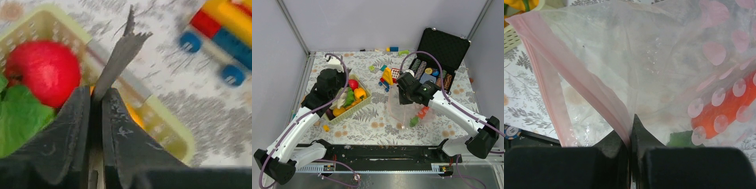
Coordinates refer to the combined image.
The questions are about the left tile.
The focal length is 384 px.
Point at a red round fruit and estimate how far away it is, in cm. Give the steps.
Location: (43, 71)
Opposite edges: (31, 91), (60, 43)
Apparent span = sqrt((60 - 31)^2 + (91 - 43)^2) = 56 px
Actual span ≈ 5.6 cm
Distance from the camera = focal length * actual span / apparent span = 384 * 5.6 / 56 = 38.4 cm
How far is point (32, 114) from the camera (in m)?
0.347
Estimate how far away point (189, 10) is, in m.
0.500
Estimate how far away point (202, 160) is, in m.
0.424
